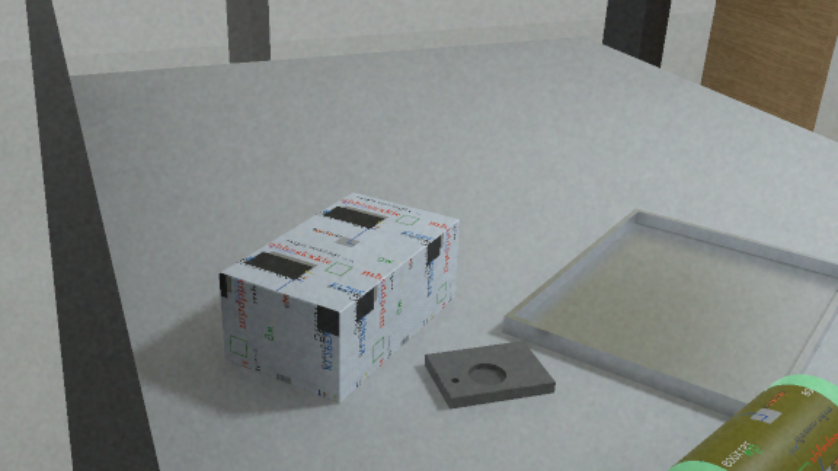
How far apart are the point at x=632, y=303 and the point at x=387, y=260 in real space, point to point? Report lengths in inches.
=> 8.3
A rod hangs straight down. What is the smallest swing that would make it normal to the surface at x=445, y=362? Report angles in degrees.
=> 0
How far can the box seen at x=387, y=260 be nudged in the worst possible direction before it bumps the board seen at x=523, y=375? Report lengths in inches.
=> 1.0
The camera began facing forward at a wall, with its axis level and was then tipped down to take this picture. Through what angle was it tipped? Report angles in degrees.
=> 26
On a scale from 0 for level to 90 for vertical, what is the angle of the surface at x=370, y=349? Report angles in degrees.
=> 90
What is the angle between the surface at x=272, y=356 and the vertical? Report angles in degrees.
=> 0
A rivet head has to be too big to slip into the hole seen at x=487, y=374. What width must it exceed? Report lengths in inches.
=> 1.0
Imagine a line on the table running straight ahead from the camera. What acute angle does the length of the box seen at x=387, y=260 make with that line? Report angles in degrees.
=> 28
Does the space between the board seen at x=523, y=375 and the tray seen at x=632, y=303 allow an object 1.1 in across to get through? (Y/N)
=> N
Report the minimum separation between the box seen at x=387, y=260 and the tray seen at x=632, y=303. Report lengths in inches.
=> 2.1
